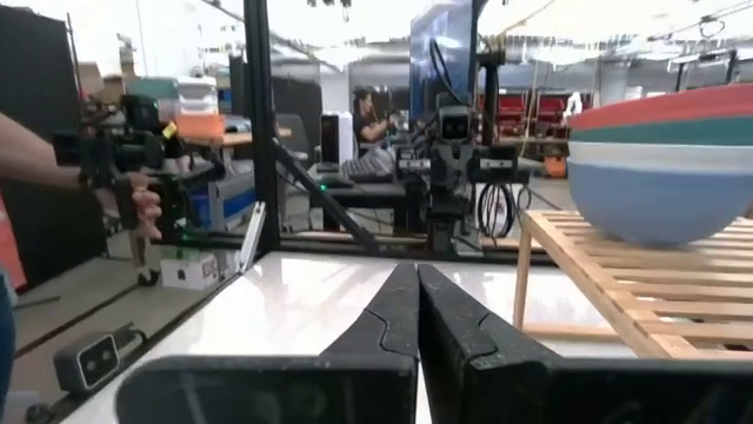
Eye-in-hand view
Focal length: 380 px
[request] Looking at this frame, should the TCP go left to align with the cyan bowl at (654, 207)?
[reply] no
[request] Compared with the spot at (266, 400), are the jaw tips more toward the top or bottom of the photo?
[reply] top
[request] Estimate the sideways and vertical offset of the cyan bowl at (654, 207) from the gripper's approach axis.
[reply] right 22.2 cm, down 5.2 cm
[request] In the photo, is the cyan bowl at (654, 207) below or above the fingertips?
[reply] above
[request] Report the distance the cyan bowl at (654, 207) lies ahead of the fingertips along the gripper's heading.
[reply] 20.6 cm
